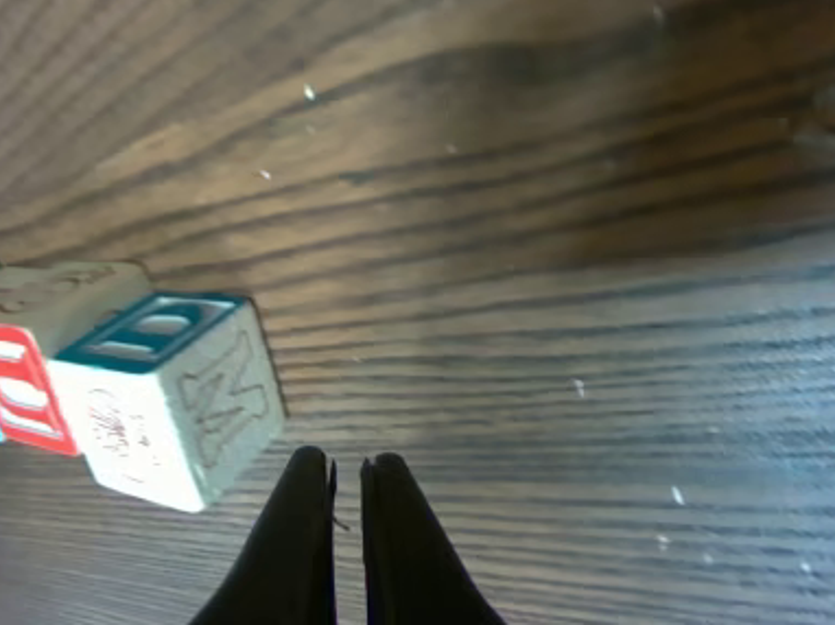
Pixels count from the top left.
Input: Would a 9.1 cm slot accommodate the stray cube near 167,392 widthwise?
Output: Yes
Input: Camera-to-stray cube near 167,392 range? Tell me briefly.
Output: 12.4 cm from the camera.
